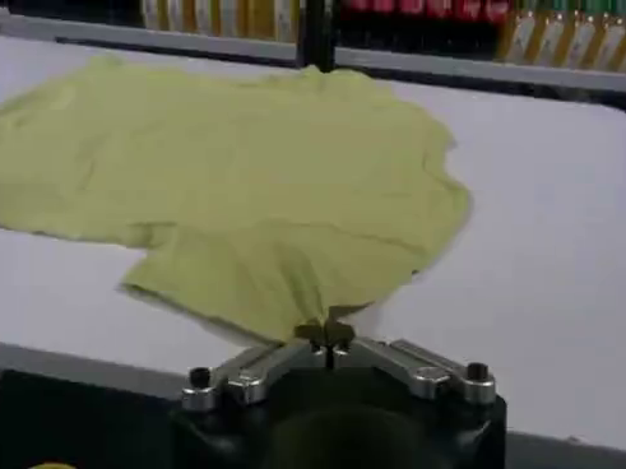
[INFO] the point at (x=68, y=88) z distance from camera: 0.54 m.
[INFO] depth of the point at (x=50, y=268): 0.27 m.
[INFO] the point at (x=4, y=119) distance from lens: 0.45 m.
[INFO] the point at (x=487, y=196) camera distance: 0.40 m.
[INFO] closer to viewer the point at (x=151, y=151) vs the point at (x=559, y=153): The point at (x=151, y=151).
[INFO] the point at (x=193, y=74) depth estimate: 0.63 m.
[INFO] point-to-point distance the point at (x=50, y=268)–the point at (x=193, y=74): 0.44 m.
